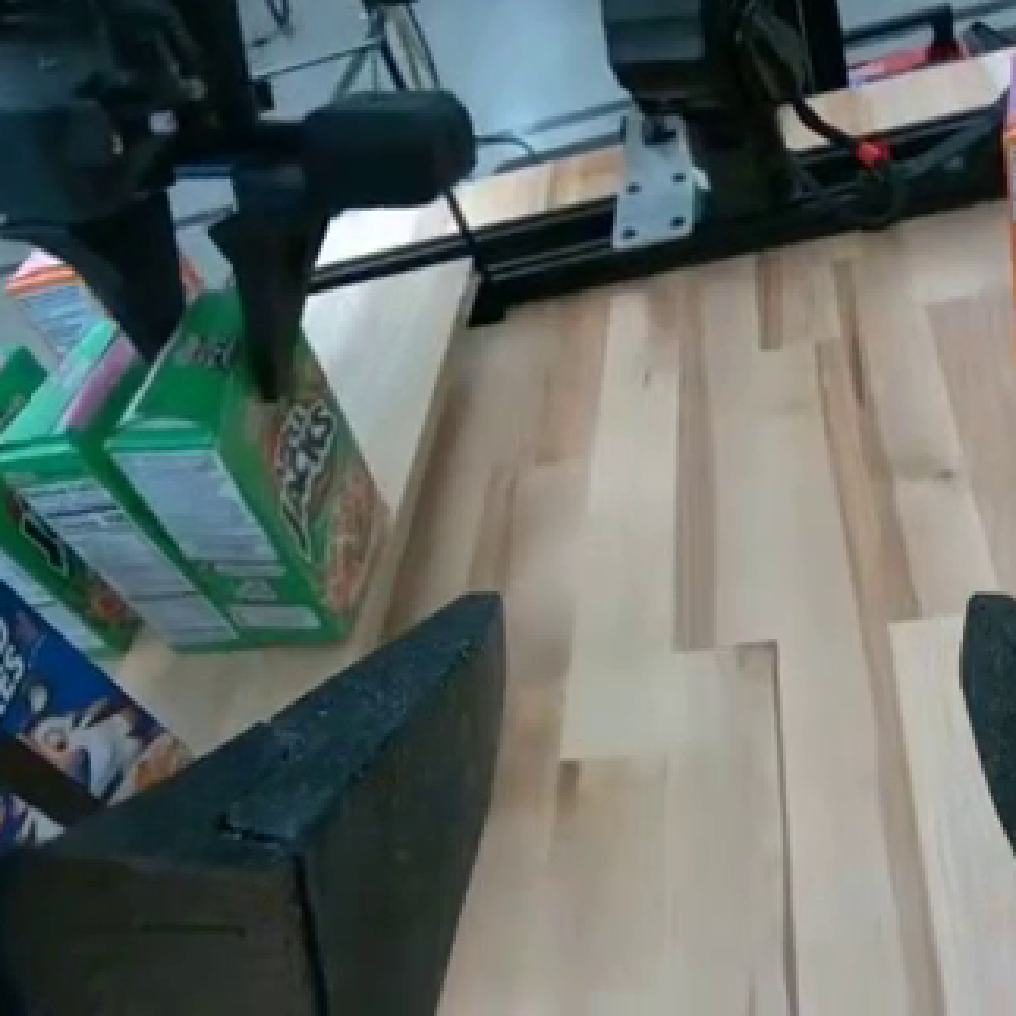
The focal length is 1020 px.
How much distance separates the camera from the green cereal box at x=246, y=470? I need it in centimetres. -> 35.5 cm
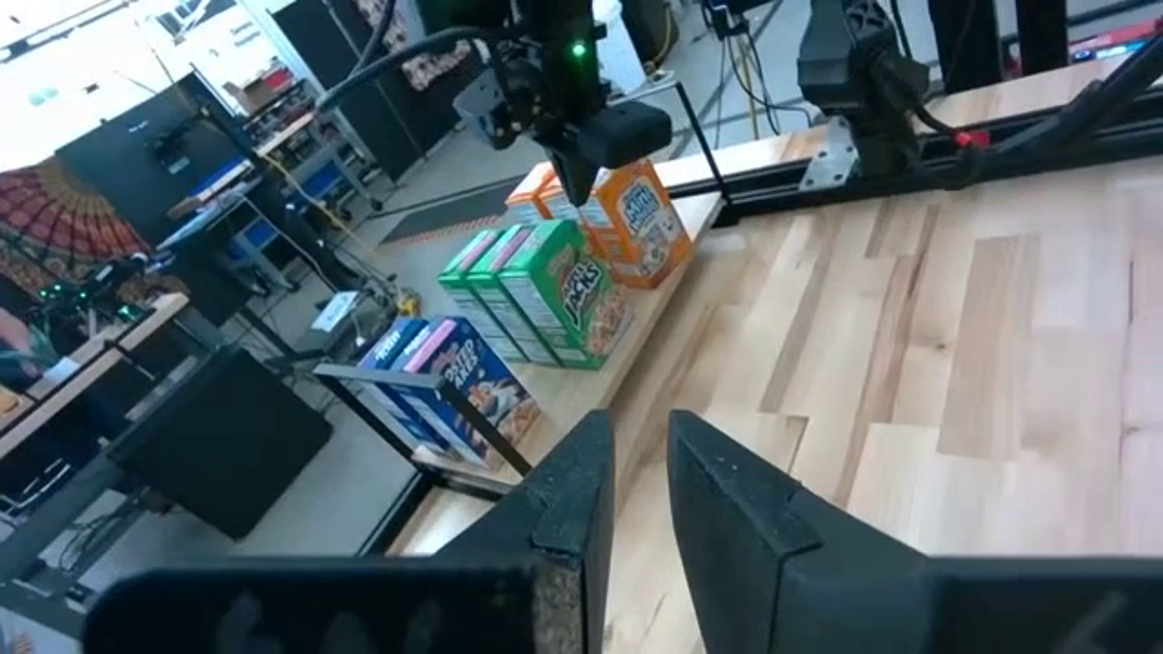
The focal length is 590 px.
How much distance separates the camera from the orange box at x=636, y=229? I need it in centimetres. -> 56.5 cm
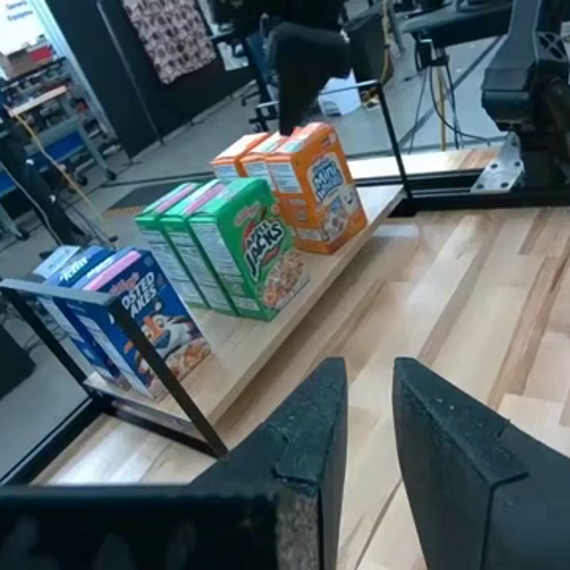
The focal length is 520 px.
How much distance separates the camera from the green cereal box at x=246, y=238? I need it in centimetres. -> 47.7 cm
